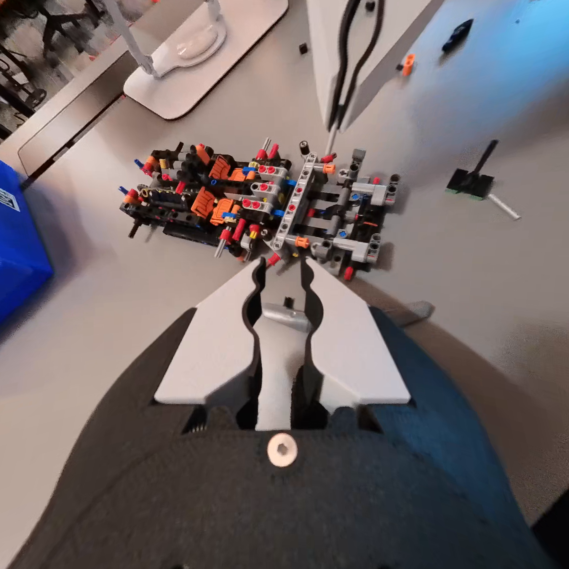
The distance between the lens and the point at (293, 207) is eighteen centimetres.
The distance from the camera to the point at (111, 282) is twenty-four centimetres.
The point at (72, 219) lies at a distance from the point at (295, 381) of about thirty-three centimetres.
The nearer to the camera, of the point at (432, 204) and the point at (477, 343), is the point at (477, 343).
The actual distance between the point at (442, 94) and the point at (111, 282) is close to thirty-five centimetres.
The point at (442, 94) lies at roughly twenty centimetres from the camera.
